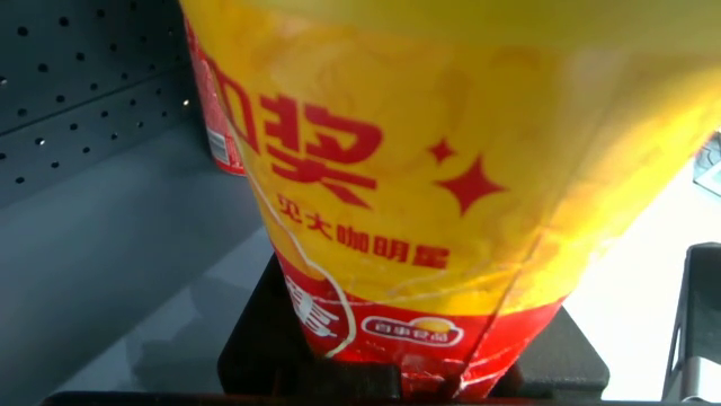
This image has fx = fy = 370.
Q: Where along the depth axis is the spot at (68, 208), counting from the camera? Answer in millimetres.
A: About 297 mm
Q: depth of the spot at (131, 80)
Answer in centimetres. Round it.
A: About 32 cm
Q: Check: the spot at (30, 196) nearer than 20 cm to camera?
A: No
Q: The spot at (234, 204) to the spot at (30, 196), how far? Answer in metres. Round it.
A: About 0.15 m
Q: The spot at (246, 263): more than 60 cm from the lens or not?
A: No
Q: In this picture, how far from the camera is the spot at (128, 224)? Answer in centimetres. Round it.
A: About 30 cm
